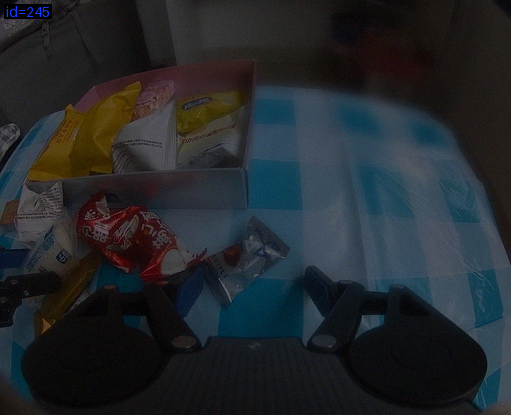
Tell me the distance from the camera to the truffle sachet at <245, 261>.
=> 13.9 centimeters
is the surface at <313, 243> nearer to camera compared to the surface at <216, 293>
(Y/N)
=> N
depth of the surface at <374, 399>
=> 3.4 centimeters
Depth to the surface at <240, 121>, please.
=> 19.4 centimeters
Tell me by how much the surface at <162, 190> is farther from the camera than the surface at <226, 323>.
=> 2.5 centimeters
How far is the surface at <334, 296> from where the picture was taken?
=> 9.8 centimeters
